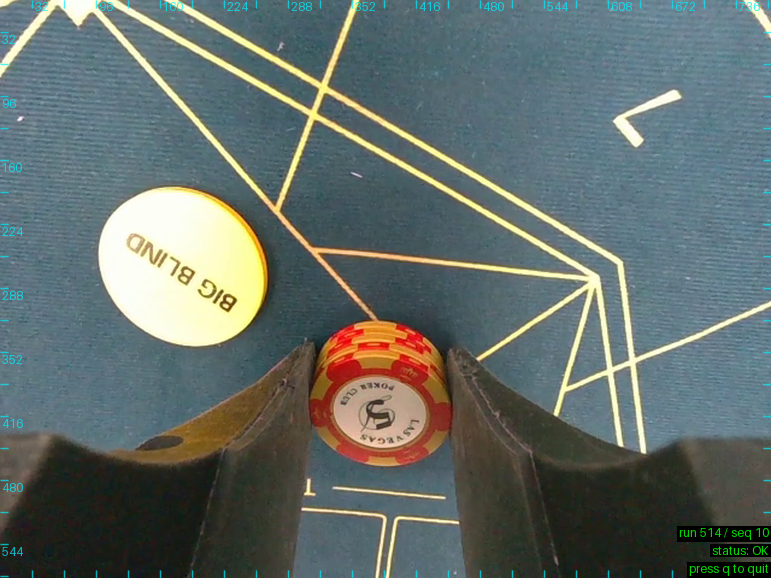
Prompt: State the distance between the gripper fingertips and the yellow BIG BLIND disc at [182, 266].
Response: 6 cm

